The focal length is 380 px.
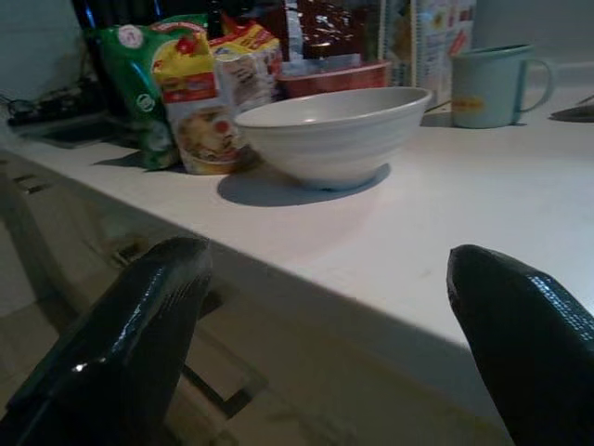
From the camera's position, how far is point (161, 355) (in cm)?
6.9

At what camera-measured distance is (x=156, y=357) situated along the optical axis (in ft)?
0.222

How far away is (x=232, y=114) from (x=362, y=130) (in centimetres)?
17.2

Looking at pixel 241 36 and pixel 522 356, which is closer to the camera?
pixel 522 356

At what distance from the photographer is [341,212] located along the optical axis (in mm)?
279

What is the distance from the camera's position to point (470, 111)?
430 millimetres

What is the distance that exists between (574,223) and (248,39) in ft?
1.215

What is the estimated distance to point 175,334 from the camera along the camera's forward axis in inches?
3.00

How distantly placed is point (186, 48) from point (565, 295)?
393 mm

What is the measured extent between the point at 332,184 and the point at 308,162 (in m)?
0.039

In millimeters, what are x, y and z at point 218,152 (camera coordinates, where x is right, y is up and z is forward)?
(-85, 72, 396)

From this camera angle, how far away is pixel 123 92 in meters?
0.428

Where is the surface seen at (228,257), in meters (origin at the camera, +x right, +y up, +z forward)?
(-0.049, -0.024, 0.261)

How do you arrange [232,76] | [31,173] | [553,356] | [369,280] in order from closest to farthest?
[553,356] → [369,280] → [232,76] → [31,173]

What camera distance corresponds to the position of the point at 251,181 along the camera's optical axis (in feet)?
1.231

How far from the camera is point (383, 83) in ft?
1.395

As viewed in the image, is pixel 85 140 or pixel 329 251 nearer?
pixel 329 251

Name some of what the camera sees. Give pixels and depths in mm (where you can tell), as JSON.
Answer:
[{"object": "pale green mug", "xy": [492, 85]}, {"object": "glossy white bowl", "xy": [333, 134], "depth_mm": 254}]
